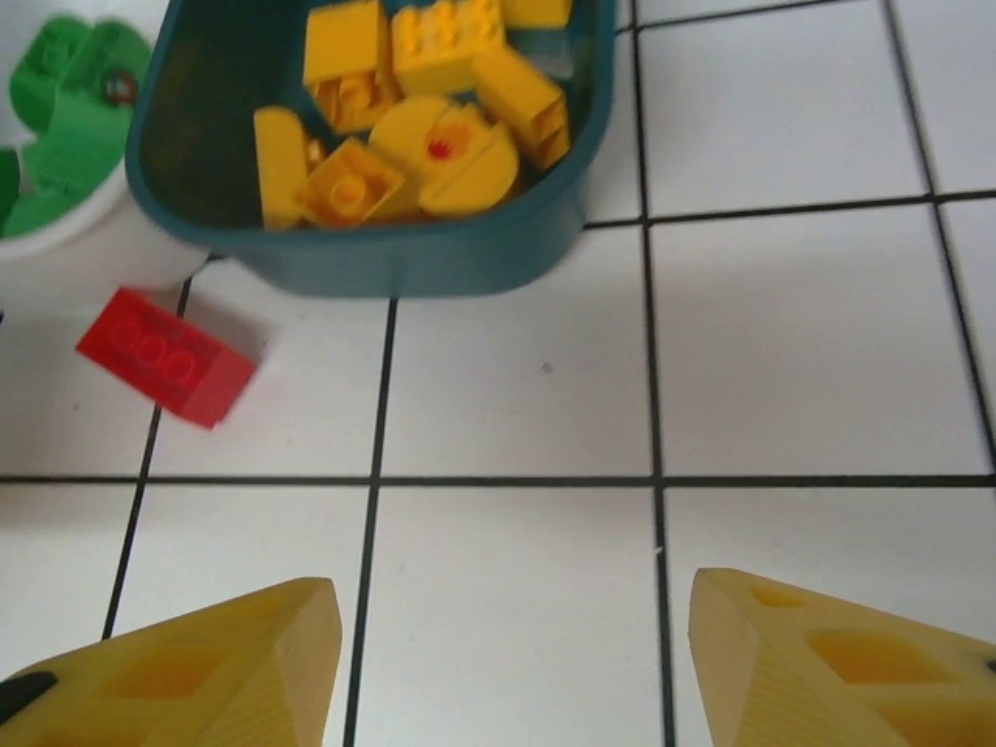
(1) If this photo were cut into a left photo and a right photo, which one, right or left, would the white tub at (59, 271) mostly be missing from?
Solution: right
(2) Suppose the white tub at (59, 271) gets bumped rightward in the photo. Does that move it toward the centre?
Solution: yes
